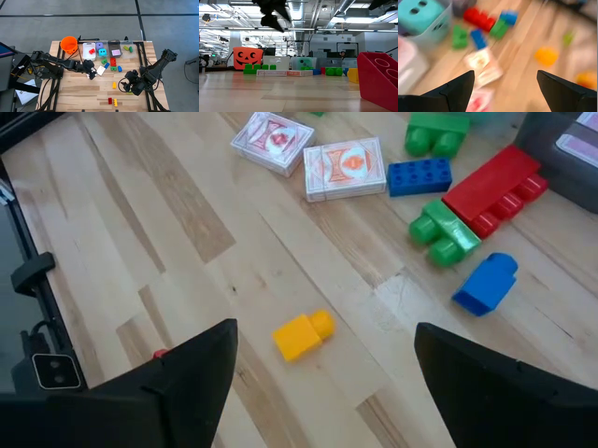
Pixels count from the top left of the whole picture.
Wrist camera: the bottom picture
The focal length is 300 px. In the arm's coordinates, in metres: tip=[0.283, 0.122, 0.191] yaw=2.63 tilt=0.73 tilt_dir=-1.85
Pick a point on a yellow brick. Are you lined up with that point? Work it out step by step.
Yellow brick: pixel (302, 336)
Spot straight below the gripper: (351, 370)
Offset right in the image ≈ -0.042 m
Offset up in the image ≈ 0.029 m
Image right, in the arm's axes = (cos(yaw), sin(yaw)) = (cos(2.63), sin(2.63)) = (-0.872, 0.490)
Image up, in the arm's axes = (-sin(yaw), cos(yaw)) = (-0.490, -0.872)
Move = offset right × image right + offset up × image up = -0.042 × (-0.872, 0.490) + 0.029 × (-0.490, -0.872) = (0.022, -0.046) m
New position = tip + move = (0.283, 0.122) + (0.022, -0.046) = (0.305, 0.076) m
Length of the move = √(0.022² + (-0.046)²) = 0.051 m
Lined up (within 0.02 m)? 0.051 ≥ 0.02, so no
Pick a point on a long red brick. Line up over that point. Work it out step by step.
Long red brick: pixel (494, 181)
Spot straight below the gripper: (351, 370)
Offset right in the image ≈ 0.153 m
Offset up in the image ≈ 0.180 m
Image right, in the arm's axes = (cos(yaw), sin(yaw)) = (cos(2.63), sin(2.63)) = (-0.872, 0.490)
Image up, in the arm's axes = (-sin(yaw), cos(yaw)) = (-0.490, -0.872)
Move = offset right × image right + offset up × image up = 0.153 × (-0.872, 0.490) + 0.180 × (-0.490, -0.872) = (-0.222, -0.082) m
New position = tip + move = (0.283, 0.122) + (-0.222, -0.082) = (0.061, 0.040) m
Length of the move = √((-0.222)² + (-0.082)²) = 0.237 m
Lined up to begin with (within 0.02 m)? 0.237 ≥ 0.02, so no
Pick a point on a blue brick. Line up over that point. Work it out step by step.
Blue brick: pixel (419, 176)
Spot straight below the gripper: (351, 370)
Offset right in the image ≈ 0.086 m
Offset up in the image ≈ 0.203 m
Image right, in the arm's axes = (cos(yaw), sin(yaw)) = (cos(2.63), sin(2.63)) = (-0.872, 0.490)
Image up, in the arm's axes = (-sin(yaw), cos(yaw)) = (-0.490, -0.872)
Move = offset right × image right + offset up × image up = 0.086 × (-0.872, 0.490) + 0.203 × (-0.490, -0.872) = (-0.174, -0.135) m
New position = tip + move = (0.283, 0.122) + (-0.174, -0.135) = (0.109, -0.013) m
Length of the move = √((-0.174)² + (-0.135)²) = 0.220 m
Lined up to begin with (within 0.02 m)? 0.220 ≥ 0.02, so no
